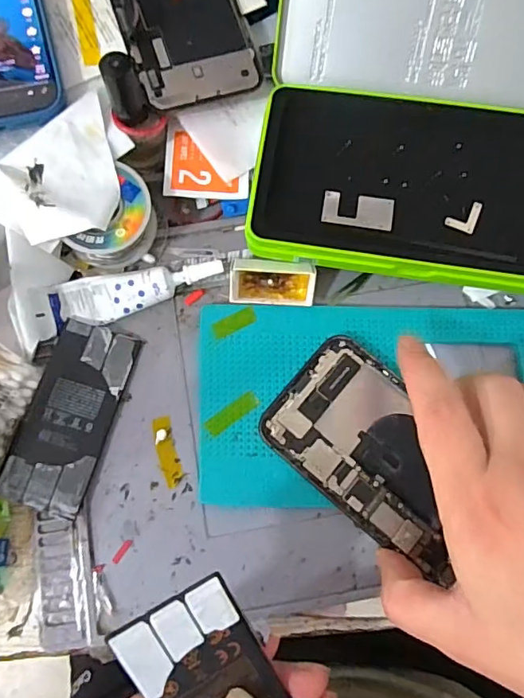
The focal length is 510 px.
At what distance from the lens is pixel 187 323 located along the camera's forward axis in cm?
30.0

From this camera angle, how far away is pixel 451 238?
0.284 meters

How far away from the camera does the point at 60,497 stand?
0.265 meters

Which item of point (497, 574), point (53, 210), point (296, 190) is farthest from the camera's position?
point (296, 190)

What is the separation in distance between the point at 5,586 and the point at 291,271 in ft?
0.751

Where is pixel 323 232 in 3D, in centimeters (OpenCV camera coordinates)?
(3.4, -6.6, 28.0)

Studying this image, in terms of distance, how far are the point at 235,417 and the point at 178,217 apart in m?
0.129

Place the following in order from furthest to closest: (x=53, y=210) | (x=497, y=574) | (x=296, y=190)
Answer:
(x=296, y=190)
(x=53, y=210)
(x=497, y=574)

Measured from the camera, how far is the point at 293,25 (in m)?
0.289

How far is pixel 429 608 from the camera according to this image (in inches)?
8.77

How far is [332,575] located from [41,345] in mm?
205

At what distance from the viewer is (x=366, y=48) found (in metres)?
0.295

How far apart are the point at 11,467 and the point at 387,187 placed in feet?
0.838

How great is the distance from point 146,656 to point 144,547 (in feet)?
0.287

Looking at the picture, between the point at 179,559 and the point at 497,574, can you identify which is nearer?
the point at 497,574

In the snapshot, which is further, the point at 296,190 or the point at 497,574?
the point at 296,190

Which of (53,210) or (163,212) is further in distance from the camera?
(163,212)

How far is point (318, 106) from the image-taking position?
11.58 inches

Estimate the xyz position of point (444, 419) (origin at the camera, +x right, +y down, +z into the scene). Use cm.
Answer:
(7.5, 2.9, 21.3)

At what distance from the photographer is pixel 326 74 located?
0.993ft

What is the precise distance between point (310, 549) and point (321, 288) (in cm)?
14.7

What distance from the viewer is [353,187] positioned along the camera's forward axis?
29.0 cm

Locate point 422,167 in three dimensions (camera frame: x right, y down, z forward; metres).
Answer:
(0.092, -0.106, 0.292)
